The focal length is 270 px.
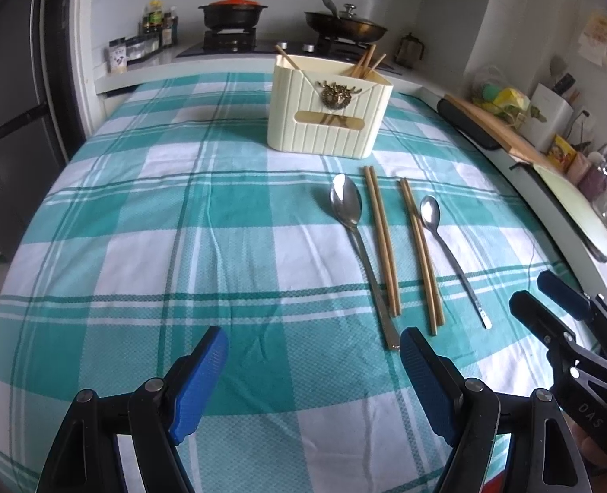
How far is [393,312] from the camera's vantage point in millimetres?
220

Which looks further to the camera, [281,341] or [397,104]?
[397,104]

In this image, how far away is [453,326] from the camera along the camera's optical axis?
220 millimetres

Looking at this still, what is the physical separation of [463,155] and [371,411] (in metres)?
0.56

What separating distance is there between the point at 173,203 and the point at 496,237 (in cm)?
43.8

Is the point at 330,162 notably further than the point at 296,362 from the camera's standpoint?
Yes

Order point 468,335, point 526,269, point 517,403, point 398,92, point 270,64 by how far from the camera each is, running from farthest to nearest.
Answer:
point 398,92
point 270,64
point 526,269
point 468,335
point 517,403

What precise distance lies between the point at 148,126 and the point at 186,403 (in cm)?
48.9

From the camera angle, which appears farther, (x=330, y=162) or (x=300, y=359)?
(x=330, y=162)

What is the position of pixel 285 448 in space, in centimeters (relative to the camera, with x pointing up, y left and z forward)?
(-13.3, 1.3, 14.0)

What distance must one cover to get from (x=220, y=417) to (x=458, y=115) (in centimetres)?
79.6

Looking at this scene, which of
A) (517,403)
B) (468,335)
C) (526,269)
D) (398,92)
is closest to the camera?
(517,403)

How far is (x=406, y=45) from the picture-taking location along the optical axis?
3.083 ft

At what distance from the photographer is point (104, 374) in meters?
0.15

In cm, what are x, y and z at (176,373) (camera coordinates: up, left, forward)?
(-4.3, 4.5, 7.7)

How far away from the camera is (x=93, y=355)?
0.503 feet

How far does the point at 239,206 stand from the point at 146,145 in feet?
0.74

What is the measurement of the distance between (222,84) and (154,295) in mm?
581

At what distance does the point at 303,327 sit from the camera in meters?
0.20

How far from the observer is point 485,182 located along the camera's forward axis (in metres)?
0.43

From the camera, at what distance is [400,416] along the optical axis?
0.526 feet

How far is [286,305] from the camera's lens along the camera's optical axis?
0.21 m

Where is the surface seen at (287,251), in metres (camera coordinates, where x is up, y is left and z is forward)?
(-0.004, 0.015, 0.252)
